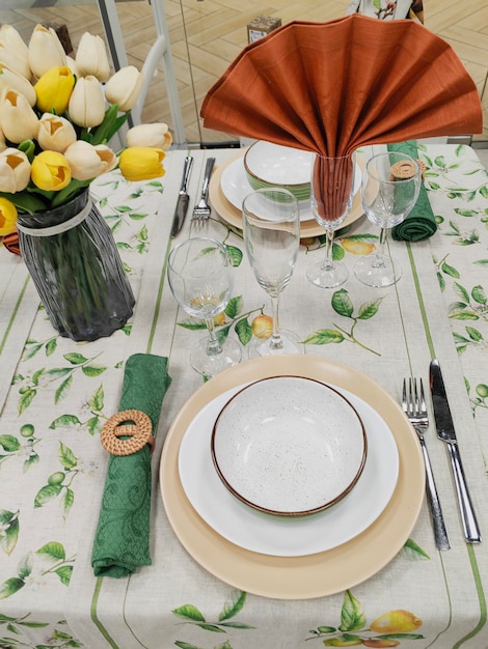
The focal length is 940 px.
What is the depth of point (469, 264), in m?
1.491
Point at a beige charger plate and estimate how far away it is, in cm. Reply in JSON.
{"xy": [307, 566], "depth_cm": 110.7}
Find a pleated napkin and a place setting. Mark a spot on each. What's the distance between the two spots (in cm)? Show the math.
Pleated napkin: at (344, 86), depth ≈ 133.2 cm
Place setting: at (276, 454), depth ≈ 119.7 cm
Difference in the image plane ≈ 51.3 cm
Depth difference = 133.2 − 119.7 = 13.5 cm
Total distance = √(difference in the image plane² + depth difference²) = √(51.3² + 13.5²) = 53.0 cm
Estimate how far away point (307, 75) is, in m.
1.326
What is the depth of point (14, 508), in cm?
121.6
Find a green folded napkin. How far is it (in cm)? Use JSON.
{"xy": [131, 478], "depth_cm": 117.9}
